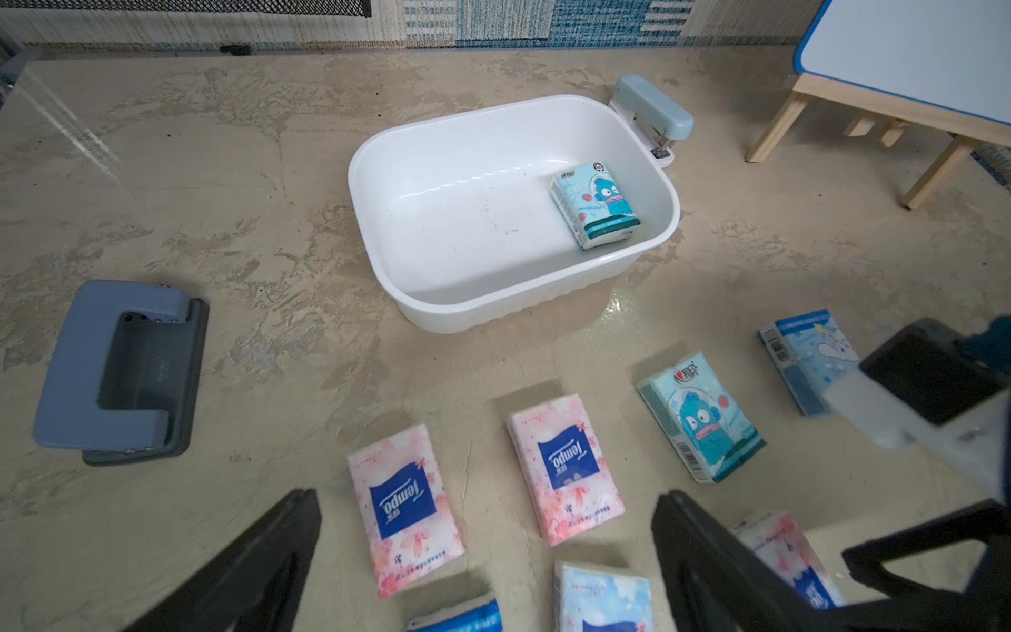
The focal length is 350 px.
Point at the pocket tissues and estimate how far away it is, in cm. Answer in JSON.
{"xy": [565, 468], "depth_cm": 22.0}
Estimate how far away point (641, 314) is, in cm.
30.6
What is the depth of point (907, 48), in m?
0.312
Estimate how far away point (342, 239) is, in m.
0.310
